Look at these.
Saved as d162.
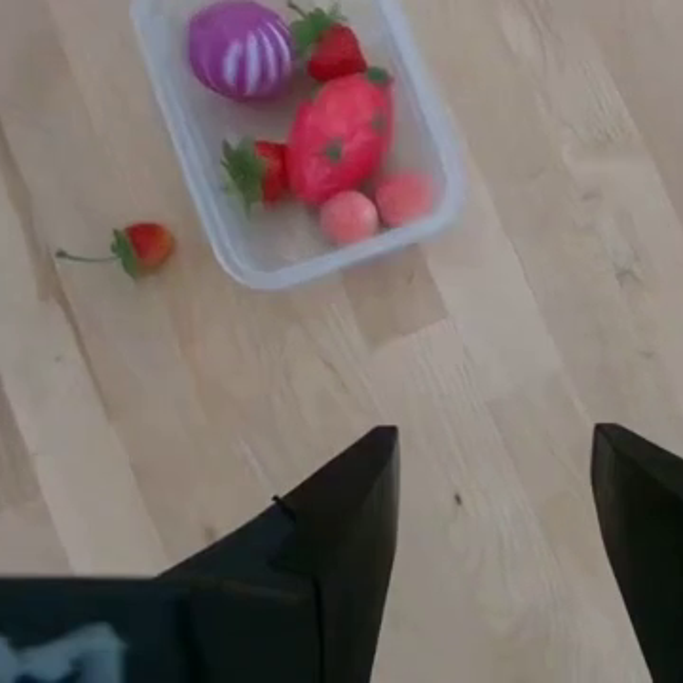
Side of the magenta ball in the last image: left.
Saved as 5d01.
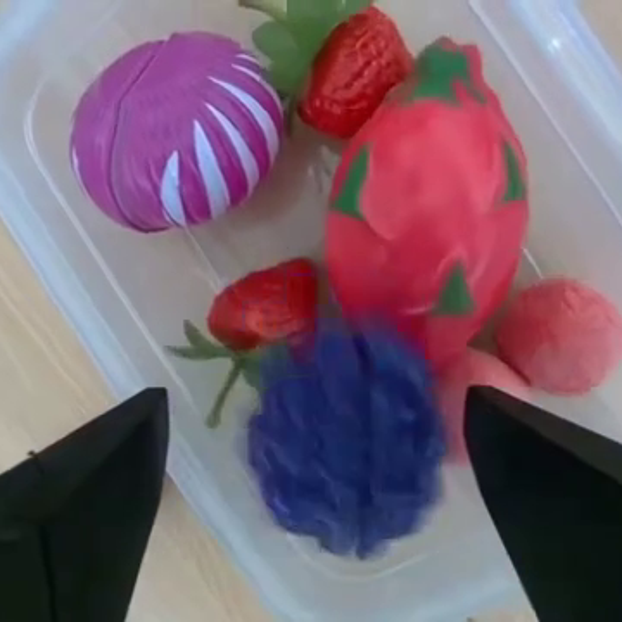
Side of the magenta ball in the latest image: left.
